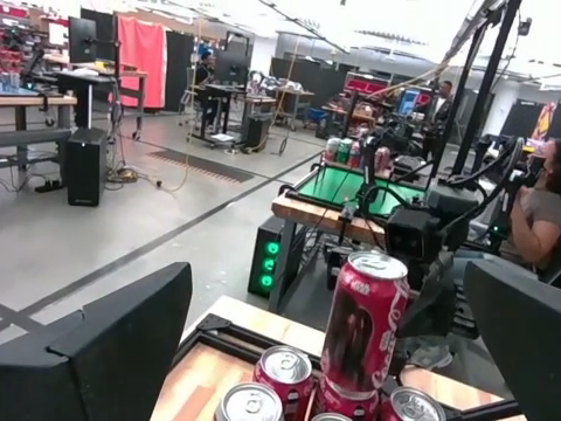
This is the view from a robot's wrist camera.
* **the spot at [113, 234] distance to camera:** 3.03 m.
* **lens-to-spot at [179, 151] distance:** 5.54 m.
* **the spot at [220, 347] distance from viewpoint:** 0.81 m.
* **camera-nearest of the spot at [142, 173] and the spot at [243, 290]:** The spot at [243, 290].
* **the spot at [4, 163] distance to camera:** 3.38 m.
